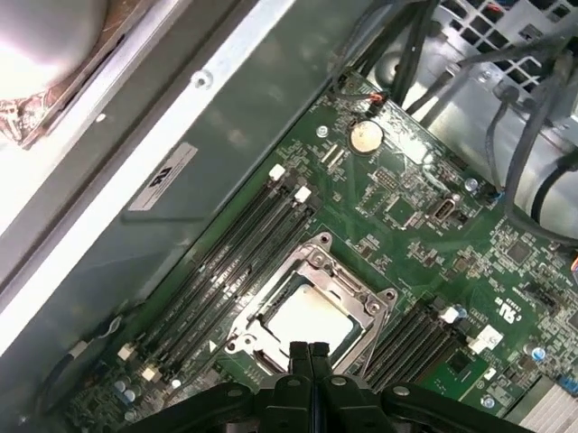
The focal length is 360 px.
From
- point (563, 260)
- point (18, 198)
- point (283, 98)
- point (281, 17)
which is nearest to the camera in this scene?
point (281, 17)

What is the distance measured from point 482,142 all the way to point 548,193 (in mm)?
56

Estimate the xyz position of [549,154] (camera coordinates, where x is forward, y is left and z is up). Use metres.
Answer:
(0.239, -0.177, 0.044)

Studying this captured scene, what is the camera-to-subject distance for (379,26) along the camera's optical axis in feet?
0.769

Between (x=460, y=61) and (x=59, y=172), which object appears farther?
(x=460, y=61)

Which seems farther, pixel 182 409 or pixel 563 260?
pixel 563 260

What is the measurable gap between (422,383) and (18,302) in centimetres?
22.0

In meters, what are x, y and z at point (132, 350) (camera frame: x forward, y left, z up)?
(0.223, 0.097, -0.082)

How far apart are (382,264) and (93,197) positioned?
0.185 metres

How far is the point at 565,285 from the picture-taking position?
22.7 cm

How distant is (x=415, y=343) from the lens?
227 millimetres

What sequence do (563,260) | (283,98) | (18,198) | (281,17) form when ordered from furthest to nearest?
(18,198) > (563,260) > (283,98) > (281,17)

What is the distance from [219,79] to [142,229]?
3.21 inches

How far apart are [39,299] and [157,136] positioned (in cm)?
5.0

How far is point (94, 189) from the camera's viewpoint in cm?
8.7

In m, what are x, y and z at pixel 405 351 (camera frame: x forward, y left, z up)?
(0.228, -0.076, -0.084)

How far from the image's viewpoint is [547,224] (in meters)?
0.239

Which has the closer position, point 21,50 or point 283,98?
point 283,98

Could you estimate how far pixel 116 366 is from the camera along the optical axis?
0.788 feet

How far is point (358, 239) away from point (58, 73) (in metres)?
0.242

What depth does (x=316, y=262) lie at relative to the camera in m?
0.227

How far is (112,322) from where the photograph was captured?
0.705ft

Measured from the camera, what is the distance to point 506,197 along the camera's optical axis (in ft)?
0.664
